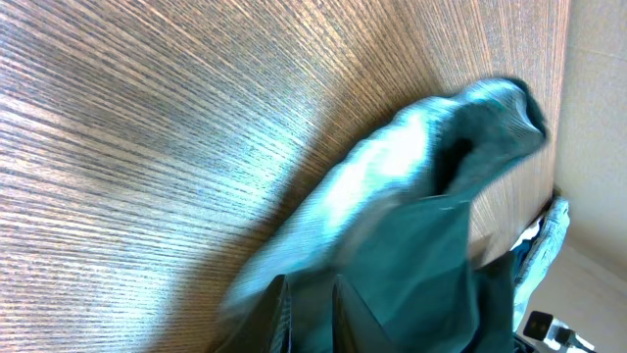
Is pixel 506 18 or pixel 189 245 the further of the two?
pixel 506 18

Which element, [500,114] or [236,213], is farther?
[500,114]

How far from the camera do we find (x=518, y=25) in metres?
0.208

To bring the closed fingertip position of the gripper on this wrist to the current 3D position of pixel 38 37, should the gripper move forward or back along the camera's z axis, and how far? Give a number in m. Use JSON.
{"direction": "back", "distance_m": 0.026}

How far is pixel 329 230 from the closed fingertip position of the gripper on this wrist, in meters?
0.068

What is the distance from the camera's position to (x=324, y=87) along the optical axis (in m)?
0.127

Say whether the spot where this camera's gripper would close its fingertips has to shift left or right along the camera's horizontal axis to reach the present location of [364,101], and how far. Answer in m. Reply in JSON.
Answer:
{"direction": "right", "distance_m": 0.024}

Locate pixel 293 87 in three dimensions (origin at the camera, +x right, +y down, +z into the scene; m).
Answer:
(-0.008, -0.033, 0.117)

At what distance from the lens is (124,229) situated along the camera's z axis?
10.0 centimetres

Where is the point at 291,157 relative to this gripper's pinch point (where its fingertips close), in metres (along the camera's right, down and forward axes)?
(-0.009, -0.042, 0.036)

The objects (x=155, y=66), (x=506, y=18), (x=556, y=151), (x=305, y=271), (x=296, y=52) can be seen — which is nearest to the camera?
(x=155, y=66)

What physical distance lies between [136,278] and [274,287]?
0.194ft

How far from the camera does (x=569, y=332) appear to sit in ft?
1.453

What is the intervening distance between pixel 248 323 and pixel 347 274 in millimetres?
120

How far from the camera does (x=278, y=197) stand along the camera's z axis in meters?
0.137

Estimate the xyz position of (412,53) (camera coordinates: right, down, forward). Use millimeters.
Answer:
(47, -59, 152)

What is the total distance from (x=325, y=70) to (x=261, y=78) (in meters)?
0.029

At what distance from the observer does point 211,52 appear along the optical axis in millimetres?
93

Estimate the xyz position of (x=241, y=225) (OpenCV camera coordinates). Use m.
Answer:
(-0.030, 0.020, 0.131)

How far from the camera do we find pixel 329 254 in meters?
0.168

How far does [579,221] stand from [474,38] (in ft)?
2.221

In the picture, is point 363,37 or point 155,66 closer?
point 155,66

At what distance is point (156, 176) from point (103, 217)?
19 mm

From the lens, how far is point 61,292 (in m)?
0.096

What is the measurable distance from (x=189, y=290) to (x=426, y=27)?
0.518 ft

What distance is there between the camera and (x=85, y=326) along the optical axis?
4.16 inches

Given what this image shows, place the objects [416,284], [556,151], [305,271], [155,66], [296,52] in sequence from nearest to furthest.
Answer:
[155,66] < [296,52] < [305,271] < [416,284] < [556,151]
